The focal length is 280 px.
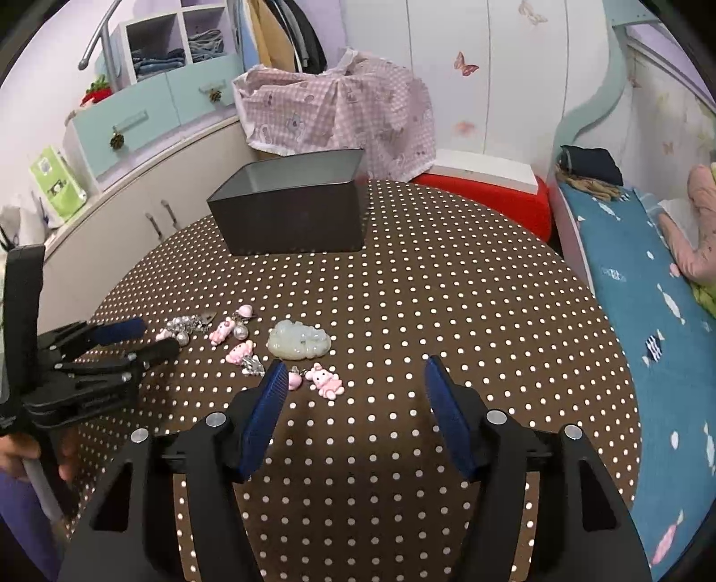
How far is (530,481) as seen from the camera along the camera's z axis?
0.338 ft

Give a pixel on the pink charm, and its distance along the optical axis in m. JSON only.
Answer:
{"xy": [326, 381], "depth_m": 0.162}

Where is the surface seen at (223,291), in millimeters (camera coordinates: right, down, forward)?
(-120, -6, 237)

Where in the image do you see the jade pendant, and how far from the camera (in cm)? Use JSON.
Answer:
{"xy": [299, 343], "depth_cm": 18.0}

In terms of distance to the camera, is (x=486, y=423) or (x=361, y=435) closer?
(x=486, y=423)

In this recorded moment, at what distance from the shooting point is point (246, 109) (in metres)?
0.808

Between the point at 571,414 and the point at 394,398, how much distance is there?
0.118 m

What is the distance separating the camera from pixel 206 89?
2.359ft

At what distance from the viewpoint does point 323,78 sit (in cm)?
66.6

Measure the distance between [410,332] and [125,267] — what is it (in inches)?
33.87

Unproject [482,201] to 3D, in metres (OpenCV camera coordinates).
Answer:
(0.586, -0.436, 1.102)

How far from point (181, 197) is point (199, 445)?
94.8 centimetres

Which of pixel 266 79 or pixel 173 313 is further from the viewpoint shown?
pixel 266 79

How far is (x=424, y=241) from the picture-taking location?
247 millimetres

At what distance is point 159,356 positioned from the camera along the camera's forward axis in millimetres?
170

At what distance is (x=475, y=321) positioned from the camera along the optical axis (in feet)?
0.597

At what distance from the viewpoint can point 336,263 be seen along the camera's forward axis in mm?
242

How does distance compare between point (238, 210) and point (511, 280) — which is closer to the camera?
point (511, 280)

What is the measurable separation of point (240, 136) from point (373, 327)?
3.399 feet
